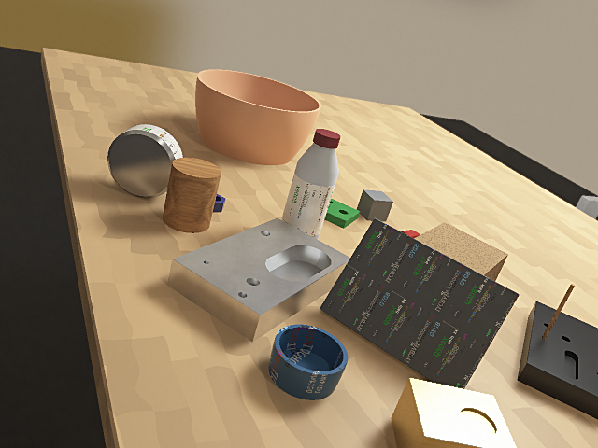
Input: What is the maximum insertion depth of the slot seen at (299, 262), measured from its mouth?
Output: 2 cm.
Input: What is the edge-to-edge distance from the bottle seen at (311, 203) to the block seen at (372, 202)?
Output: 12 cm.
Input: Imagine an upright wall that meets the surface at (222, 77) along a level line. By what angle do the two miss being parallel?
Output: 4 deg.
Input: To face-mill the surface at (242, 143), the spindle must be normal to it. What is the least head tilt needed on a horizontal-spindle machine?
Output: 18 deg.
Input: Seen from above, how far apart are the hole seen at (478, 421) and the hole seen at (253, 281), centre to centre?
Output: 23 cm.
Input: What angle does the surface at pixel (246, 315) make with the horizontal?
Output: 90 deg.
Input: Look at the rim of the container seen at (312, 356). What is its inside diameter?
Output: 6 cm.
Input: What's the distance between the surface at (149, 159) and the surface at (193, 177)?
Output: 8 cm.
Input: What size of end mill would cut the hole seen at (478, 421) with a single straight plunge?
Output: 3 cm.
